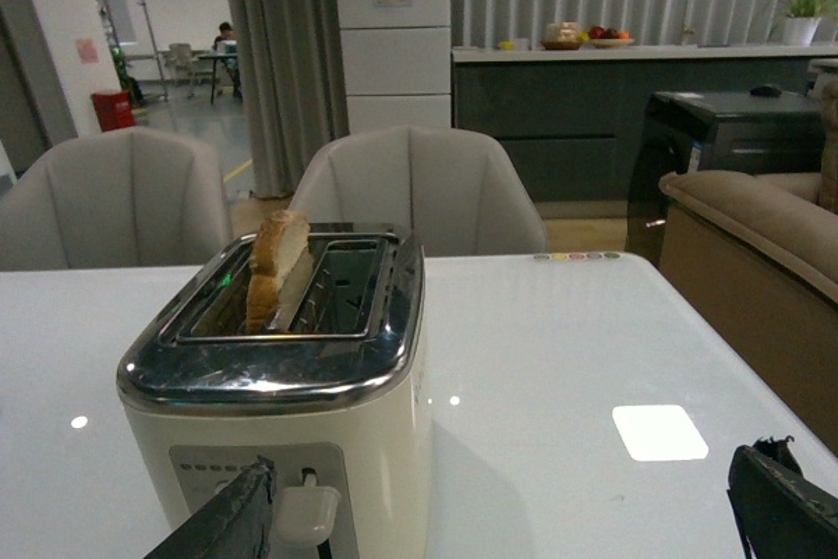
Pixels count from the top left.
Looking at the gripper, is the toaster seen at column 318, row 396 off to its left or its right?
left
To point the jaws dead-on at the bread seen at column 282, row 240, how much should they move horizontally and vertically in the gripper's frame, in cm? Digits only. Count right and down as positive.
-10.2, 4.7
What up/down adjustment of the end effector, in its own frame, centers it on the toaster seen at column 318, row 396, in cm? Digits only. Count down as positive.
7.6
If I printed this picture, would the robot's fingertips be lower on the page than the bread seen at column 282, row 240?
yes
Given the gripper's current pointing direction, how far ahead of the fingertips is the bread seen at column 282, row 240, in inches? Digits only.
9.8
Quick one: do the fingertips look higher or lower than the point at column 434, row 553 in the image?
higher
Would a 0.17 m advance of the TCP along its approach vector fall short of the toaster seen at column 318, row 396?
no
